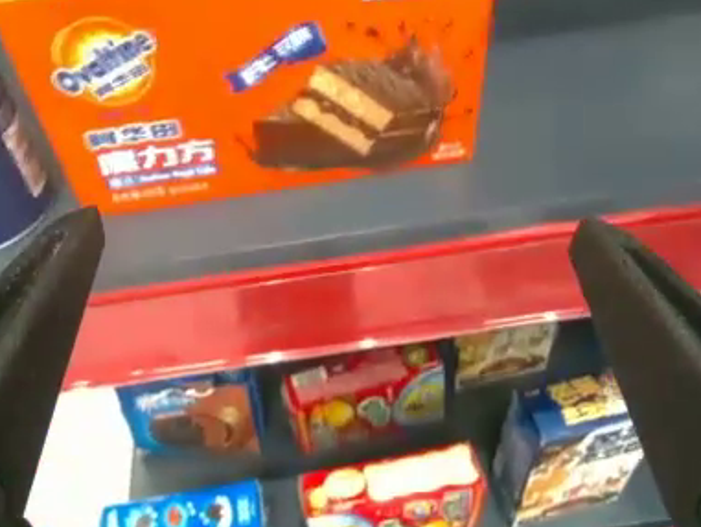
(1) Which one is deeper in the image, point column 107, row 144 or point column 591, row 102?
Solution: point column 591, row 102
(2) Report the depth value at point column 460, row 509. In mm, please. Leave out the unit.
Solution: 521
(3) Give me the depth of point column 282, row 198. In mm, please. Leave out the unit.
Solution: 260
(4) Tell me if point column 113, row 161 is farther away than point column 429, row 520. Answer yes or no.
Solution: No
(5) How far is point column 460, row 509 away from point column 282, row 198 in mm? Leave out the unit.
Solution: 373
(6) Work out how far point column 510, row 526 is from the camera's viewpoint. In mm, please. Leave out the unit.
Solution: 545
